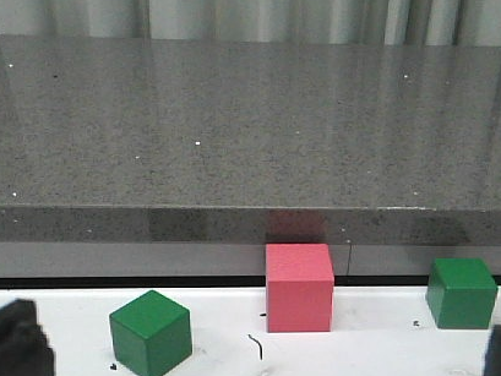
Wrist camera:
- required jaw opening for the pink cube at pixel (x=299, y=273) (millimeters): 58
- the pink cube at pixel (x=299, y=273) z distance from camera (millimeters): 535
